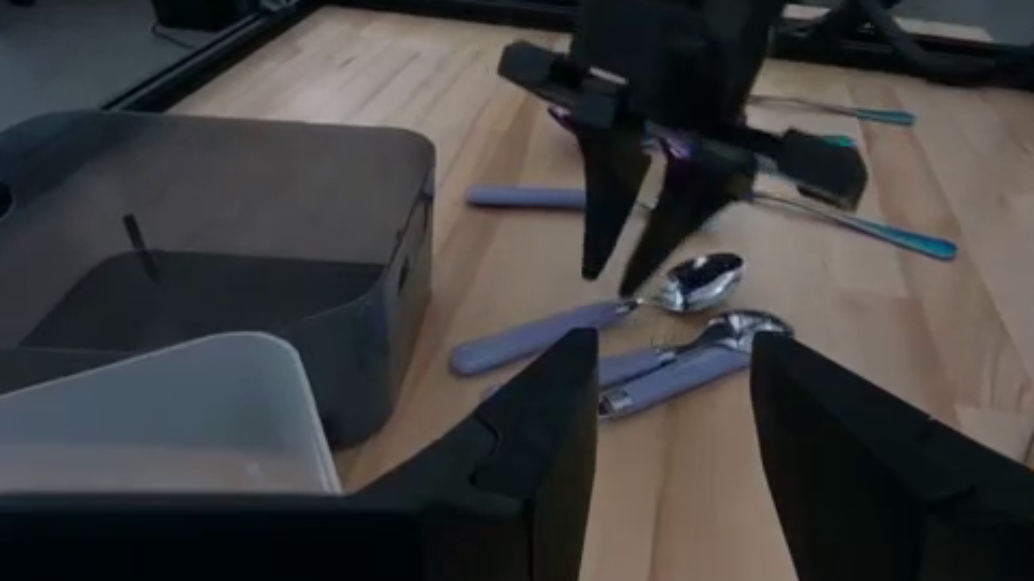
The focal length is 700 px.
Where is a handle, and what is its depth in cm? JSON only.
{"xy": [479, 356], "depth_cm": 33.5}
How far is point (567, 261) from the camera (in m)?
0.41
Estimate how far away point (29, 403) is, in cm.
21.0
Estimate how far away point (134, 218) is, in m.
0.37
